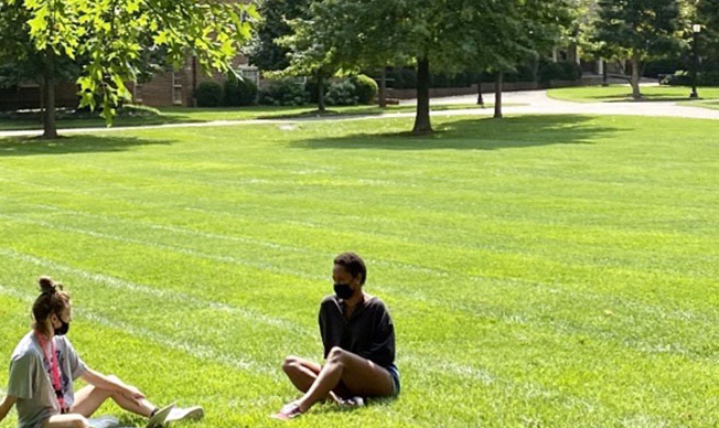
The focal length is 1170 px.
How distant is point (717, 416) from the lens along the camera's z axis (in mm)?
7532

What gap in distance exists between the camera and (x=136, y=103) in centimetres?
6603

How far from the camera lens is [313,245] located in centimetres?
1567

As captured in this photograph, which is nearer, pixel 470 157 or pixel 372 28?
pixel 470 157

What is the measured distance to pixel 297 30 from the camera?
1682 inches

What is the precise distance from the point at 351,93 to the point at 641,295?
5524 cm

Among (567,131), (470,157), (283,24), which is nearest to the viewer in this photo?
(470,157)

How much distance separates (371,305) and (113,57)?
251 cm

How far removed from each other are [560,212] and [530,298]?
720cm

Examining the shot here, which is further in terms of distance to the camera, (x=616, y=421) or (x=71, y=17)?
(x=71, y=17)

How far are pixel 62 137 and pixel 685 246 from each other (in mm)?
32995

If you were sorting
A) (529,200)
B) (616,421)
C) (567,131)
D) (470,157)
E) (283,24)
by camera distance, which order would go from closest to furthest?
(616,421), (529,200), (470,157), (567,131), (283,24)

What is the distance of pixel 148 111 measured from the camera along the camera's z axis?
59305 millimetres

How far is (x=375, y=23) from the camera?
4041cm

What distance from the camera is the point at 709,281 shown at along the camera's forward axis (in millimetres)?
12481

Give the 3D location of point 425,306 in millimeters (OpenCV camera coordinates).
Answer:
(643, 903, 11507)

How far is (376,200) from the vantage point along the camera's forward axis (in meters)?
21.1

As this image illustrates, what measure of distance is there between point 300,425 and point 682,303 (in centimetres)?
523

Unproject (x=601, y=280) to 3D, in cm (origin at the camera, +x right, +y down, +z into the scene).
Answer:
(259, 71, 1263)

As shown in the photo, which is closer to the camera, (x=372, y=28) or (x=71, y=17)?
(x=71, y=17)

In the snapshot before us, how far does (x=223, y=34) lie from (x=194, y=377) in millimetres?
2655

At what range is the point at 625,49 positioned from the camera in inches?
2588

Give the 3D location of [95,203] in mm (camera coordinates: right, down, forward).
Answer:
(-4821, -191, 21233)
